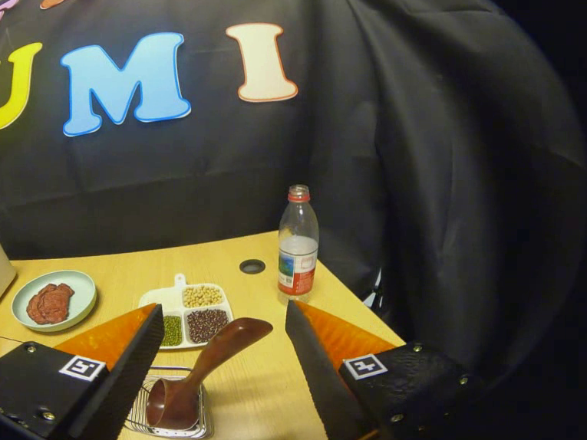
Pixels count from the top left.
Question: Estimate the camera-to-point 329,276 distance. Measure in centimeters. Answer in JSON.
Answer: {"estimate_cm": 46}

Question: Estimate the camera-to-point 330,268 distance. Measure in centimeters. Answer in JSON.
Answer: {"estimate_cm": 75}

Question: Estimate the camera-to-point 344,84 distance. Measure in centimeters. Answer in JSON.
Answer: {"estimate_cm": 59}

